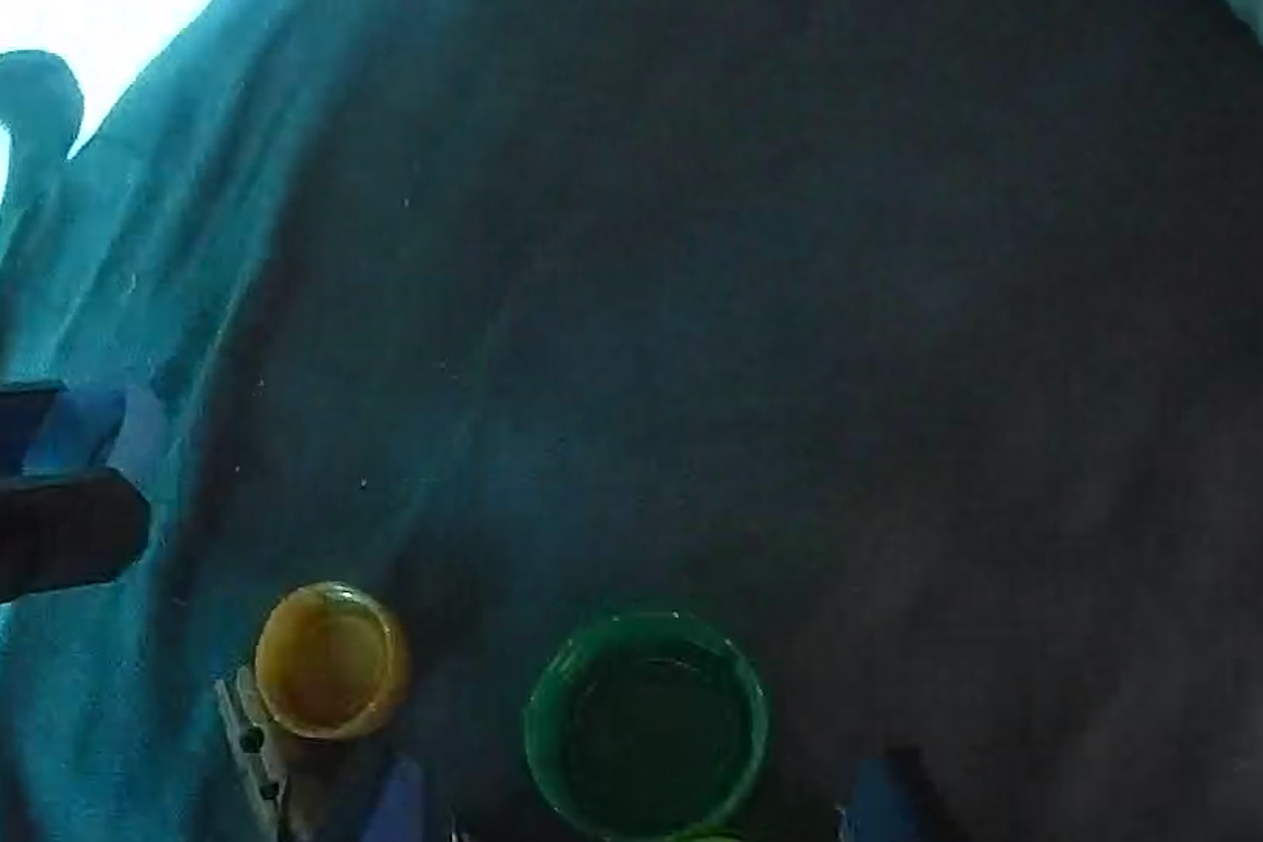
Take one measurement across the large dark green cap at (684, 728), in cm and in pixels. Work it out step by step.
Real span ≈ 4.1 cm
Edges: (523, 728), (772, 728)
Apparent span = 772 − 523 = 249 px
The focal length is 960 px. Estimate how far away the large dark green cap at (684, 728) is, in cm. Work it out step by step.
Depth = focal length × real span ÷ apparent span = 960 × 4.1 ÷ 249 = 15.8 cm
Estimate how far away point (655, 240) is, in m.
0.196
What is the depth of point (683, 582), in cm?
16.7
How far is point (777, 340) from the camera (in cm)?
18.0
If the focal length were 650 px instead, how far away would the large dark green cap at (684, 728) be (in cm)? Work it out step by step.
Depth = focal length × real span ÷ apparent span = 650 × 4.1 ÷ 249 = 10.7 cm
